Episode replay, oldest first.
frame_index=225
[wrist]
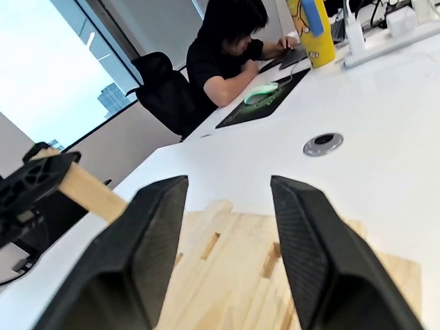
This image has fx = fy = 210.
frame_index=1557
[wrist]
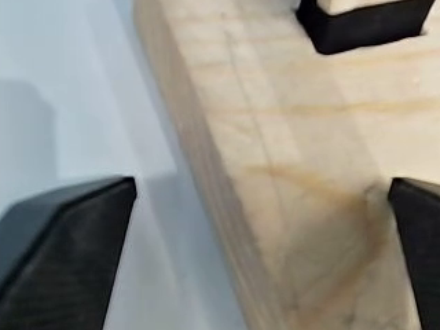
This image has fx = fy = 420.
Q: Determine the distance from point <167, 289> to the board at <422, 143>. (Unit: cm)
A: 7.9 cm
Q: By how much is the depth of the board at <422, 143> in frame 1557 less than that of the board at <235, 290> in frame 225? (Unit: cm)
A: 7.0 cm
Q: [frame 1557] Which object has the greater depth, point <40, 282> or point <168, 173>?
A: point <168, 173>
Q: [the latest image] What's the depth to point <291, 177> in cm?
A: 10.0 cm
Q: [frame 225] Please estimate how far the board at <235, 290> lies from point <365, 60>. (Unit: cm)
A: 54.8 cm
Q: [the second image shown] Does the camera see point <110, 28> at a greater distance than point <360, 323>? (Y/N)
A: Y
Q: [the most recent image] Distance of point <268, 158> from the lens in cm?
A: 10.1 cm
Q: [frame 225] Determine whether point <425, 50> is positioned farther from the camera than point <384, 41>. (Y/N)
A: N
